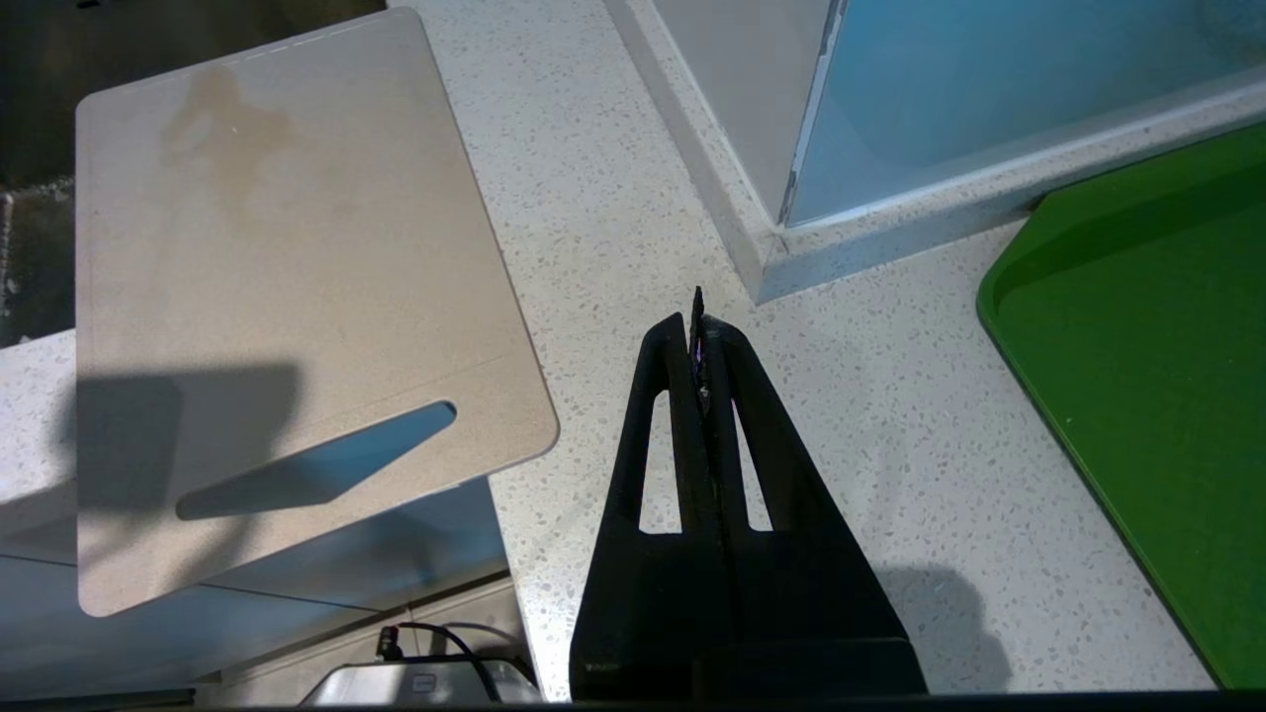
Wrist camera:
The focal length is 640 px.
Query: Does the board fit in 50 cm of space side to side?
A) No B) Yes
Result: B
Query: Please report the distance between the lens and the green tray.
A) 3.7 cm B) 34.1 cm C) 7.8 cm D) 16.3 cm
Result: B
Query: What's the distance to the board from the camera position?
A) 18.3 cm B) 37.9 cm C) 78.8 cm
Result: B
